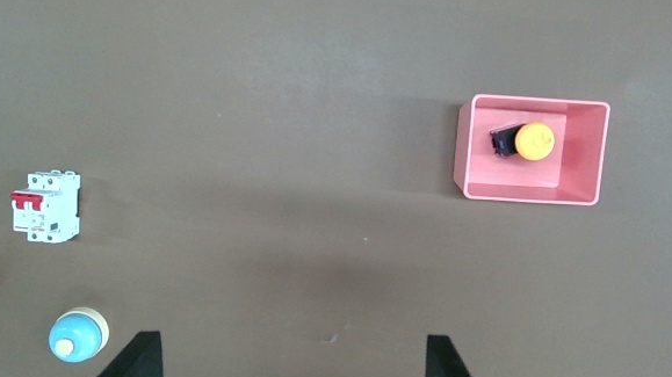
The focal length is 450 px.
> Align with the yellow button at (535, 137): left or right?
Right
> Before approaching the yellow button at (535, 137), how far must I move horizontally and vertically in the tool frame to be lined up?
Right by 0.224 m / up by 0.072 m
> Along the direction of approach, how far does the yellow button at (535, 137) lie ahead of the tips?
About 0.297 m
